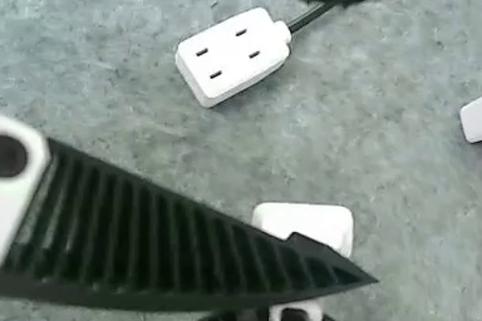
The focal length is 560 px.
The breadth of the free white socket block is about 3.2 centimeters.
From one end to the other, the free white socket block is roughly 5.7 centimeters.
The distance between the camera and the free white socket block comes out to 26.7 centimeters.
